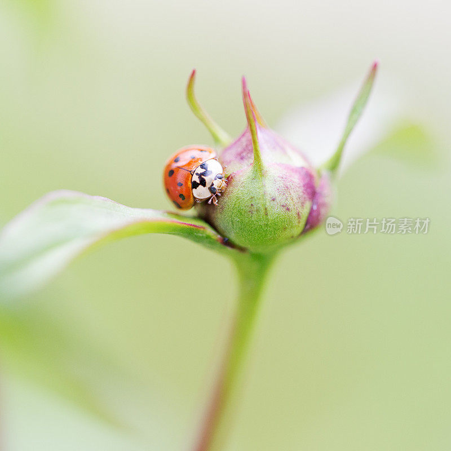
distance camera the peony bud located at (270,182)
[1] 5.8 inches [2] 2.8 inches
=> 2
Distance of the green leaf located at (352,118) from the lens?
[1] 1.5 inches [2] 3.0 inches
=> 2
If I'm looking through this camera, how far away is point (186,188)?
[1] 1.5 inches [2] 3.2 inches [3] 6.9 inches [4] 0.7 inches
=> 2
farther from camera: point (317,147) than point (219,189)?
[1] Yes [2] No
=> 1
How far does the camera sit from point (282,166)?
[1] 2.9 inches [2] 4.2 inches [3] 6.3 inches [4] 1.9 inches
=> 1
